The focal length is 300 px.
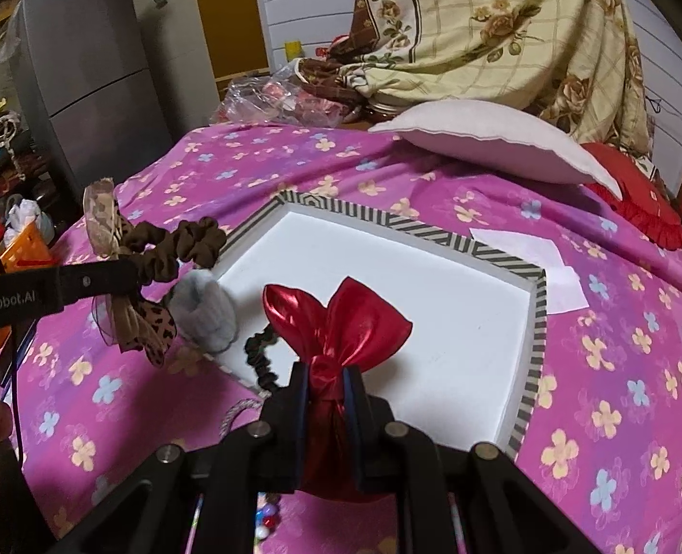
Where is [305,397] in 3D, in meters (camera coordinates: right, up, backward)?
(-0.011, -0.039, -0.090)

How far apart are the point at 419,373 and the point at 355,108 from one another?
0.79 meters

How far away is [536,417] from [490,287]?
14.2 cm

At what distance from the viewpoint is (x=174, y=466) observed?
52 mm

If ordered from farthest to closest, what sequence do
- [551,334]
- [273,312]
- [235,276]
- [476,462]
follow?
[235,276] → [551,334] → [273,312] → [476,462]

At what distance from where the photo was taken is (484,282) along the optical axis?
0.29 m

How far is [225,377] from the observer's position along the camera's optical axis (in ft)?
0.77

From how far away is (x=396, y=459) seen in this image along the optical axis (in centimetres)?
6.4

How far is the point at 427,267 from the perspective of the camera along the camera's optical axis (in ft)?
1.01

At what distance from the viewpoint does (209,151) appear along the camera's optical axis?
0.61 meters

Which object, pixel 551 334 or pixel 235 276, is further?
pixel 235 276

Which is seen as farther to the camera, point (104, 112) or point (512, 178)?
point (104, 112)

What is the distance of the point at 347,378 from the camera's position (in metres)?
0.10

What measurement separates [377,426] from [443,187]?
1.384 feet

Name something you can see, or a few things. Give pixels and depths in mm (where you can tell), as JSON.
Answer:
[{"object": "black scrunchie", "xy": [260, 357], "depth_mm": 233}, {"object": "red metallic bow", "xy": [340, 319], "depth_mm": 131}, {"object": "grey scrunchie", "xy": [205, 314], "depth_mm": 227}, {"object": "pink flowered sheet", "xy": [624, 353]}, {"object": "cream floral quilt", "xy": [503, 30]}, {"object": "white pillow", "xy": [494, 136], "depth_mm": 356}]

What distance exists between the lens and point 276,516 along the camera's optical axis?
0.494 feet

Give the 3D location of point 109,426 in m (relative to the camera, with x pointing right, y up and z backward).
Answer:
(-0.226, -0.143, -0.193)

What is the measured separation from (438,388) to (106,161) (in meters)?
1.44
